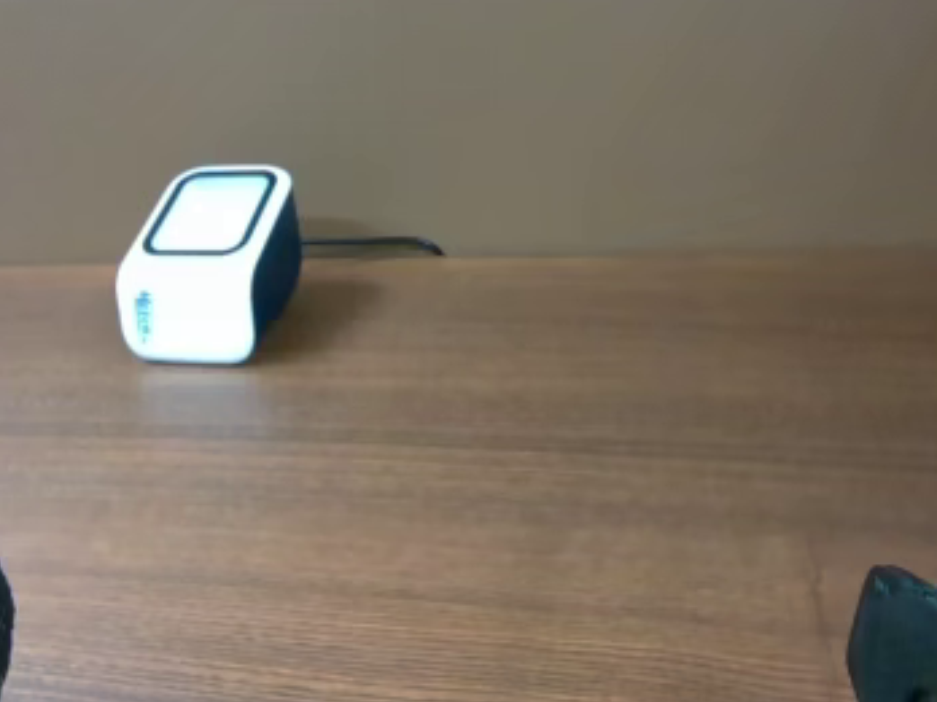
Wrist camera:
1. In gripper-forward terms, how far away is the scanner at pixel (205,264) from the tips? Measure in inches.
Around 15.8 inches
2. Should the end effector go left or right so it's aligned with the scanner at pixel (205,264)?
Left
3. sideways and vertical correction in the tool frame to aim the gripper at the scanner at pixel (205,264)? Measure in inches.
Left: 5.3 inches / down: 5.2 inches
